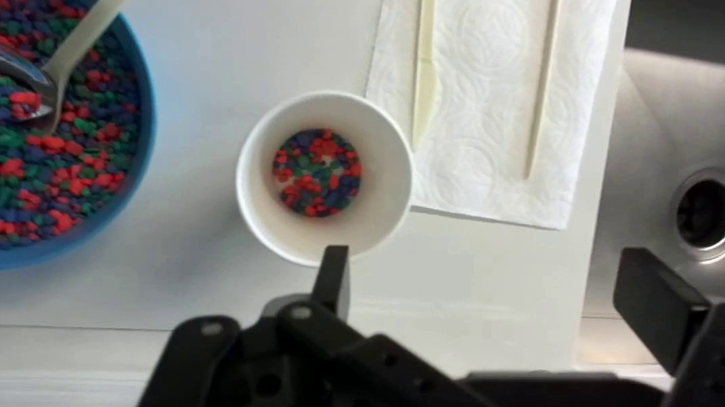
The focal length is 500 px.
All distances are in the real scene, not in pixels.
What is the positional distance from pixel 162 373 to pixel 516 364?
14.43 inches

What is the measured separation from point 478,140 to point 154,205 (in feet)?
0.780

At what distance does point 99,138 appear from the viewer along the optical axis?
311 mm

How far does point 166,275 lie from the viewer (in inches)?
13.97

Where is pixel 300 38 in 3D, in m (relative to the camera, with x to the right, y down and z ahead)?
(-0.043, -0.114, 0.350)

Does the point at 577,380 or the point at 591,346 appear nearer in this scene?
the point at 577,380

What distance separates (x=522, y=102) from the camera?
379 mm

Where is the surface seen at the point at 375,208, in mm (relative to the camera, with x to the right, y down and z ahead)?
(8, 3, 301)

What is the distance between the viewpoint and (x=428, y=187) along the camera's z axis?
1.231 ft

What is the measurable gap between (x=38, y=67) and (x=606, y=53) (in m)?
0.386

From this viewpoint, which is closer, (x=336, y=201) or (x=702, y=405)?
(x=702, y=405)

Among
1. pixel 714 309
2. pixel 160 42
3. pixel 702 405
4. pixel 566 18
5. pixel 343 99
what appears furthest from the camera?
pixel 566 18

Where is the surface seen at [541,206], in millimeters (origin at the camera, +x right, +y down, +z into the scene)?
(144, 2, 391)

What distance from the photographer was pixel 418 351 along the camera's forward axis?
390 mm

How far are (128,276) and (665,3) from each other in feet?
2.050

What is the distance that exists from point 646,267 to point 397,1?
277 millimetres

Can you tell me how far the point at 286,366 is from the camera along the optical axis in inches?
4.48

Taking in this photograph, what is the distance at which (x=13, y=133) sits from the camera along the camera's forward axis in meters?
0.294

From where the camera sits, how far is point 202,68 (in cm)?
34.3

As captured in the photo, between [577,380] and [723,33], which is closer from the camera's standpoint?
[577,380]

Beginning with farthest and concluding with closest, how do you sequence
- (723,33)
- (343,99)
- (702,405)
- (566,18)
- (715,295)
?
(715,295)
(723,33)
(566,18)
(343,99)
(702,405)

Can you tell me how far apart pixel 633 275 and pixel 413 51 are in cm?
25.7

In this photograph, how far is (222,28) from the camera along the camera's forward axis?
0.342 metres
